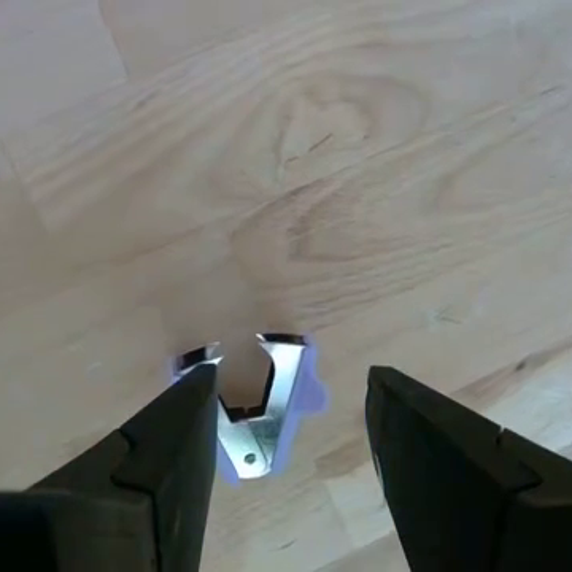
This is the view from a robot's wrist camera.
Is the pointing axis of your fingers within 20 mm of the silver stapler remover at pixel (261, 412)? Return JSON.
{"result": false}
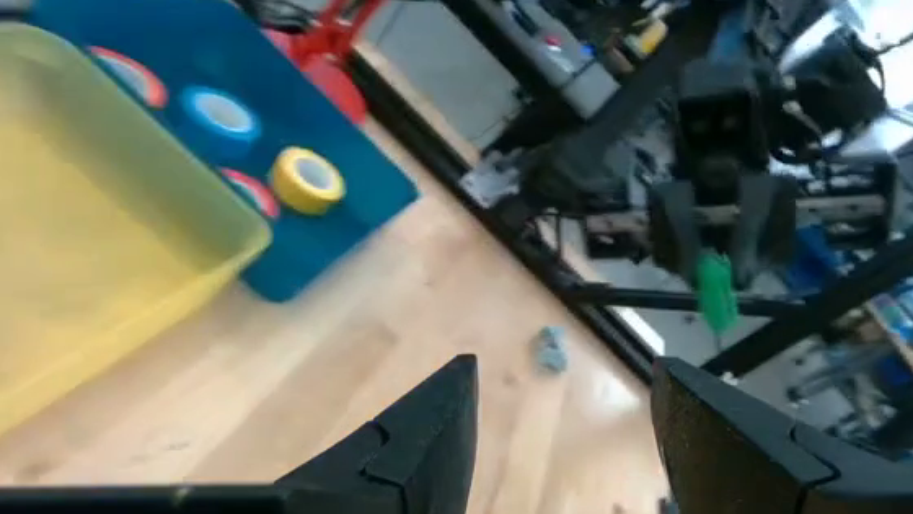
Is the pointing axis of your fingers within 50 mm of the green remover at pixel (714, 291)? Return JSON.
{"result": false}
